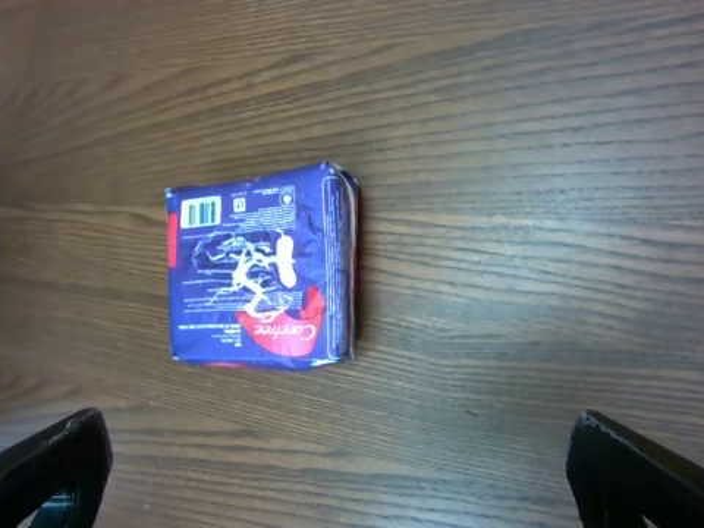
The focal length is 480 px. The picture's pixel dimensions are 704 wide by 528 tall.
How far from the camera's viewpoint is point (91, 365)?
41.3cm

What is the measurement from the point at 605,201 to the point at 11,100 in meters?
0.554

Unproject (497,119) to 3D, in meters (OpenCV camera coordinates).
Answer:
(0.093, -0.092, 0.304)

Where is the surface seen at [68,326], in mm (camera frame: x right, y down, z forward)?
(-261, 57, 426)

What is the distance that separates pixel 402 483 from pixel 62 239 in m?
0.369

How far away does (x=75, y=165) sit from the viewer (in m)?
0.436

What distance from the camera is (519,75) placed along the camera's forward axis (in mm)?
302

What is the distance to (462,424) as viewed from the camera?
0.300m

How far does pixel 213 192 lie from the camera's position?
1.014 feet

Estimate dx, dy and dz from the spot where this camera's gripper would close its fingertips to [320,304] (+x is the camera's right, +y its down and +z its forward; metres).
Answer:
(-0.015, -0.011, 0.181)

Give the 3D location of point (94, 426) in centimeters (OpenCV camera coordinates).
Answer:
(-5.0, 3.1, 9.0)

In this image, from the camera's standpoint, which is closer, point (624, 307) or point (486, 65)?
point (624, 307)

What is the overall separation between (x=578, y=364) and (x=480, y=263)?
0.081 metres

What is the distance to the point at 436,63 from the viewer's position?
321 mm

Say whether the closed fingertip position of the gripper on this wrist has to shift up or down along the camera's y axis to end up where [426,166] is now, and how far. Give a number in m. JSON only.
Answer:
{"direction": "up", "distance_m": 0.099}

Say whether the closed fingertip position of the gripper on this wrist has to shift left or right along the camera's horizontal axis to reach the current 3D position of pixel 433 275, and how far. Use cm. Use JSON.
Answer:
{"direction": "right", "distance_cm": 5.6}

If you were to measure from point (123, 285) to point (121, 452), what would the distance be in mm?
142

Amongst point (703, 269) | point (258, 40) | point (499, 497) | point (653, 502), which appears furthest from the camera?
point (258, 40)

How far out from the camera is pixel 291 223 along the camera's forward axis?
28.6cm

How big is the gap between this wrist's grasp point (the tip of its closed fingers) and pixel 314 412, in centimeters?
25.2

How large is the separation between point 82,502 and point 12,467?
22mm

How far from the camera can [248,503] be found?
1.146ft

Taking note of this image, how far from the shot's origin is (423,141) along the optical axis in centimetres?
32.0

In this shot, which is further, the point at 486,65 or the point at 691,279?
the point at 486,65

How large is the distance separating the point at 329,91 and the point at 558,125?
0.158m

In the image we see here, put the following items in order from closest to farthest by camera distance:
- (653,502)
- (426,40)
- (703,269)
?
(653,502)
(703,269)
(426,40)
